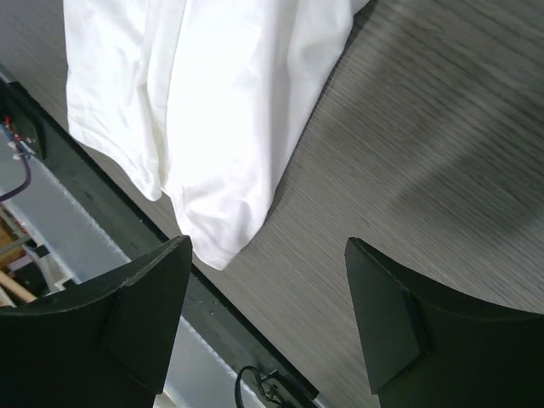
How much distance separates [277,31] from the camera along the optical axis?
14.9 cm

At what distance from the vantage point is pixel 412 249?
0.172 m

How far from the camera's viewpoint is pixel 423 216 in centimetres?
15.9

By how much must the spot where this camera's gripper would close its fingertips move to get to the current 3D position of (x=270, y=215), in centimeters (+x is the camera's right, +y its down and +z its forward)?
(0.1, -1.0, 7.9)

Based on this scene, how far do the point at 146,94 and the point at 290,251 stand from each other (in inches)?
5.81

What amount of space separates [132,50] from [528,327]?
0.822ft

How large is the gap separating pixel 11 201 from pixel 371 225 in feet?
3.002

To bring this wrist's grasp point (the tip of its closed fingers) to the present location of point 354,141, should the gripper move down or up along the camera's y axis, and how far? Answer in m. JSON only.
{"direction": "up", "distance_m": 0.048}

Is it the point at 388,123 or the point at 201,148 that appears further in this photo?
the point at 201,148

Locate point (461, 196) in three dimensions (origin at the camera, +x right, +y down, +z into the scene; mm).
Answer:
(82, -3, 144)

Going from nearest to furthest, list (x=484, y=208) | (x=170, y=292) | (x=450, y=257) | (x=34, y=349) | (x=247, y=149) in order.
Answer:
1. (x=34, y=349)
2. (x=170, y=292)
3. (x=484, y=208)
4. (x=450, y=257)
5. (x=247, y=149)

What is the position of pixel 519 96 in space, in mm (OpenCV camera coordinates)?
(86, -38, 115)

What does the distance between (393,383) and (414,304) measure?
29 millimetres

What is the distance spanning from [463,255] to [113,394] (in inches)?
5.97

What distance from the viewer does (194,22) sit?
175mm

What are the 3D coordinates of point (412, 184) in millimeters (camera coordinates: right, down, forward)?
(65, -9, 155)

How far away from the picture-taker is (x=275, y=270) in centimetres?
25.7

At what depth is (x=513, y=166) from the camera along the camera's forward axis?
0.126m

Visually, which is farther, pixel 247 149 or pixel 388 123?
pixel 247 149

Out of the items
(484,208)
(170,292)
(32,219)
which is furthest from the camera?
(32,219)

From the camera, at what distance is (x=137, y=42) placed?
0.707 feet

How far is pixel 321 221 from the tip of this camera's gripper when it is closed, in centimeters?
6.3

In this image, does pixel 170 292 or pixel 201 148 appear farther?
pixel 201 148

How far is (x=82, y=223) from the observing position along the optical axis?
1.677 feet

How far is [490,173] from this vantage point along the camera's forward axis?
13.3 cm

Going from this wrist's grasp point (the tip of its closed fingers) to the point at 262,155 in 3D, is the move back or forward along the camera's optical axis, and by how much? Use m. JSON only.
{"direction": "forward", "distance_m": 0.038}

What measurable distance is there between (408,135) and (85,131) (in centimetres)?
27.6
